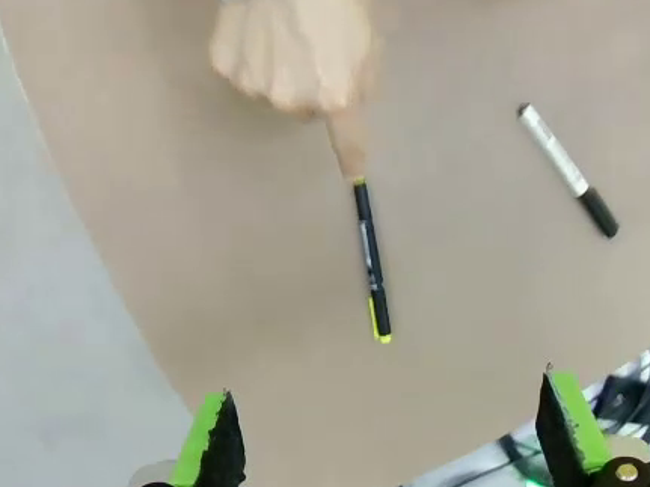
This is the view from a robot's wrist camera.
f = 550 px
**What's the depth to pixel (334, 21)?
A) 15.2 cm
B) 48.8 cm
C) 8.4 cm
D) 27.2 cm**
D

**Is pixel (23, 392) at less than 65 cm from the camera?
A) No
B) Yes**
A

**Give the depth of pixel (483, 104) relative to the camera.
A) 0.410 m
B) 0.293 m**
A

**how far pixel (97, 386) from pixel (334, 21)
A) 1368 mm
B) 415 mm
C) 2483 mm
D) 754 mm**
A

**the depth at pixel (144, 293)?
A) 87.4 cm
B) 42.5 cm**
B

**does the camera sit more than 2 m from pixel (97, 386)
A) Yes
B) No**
B

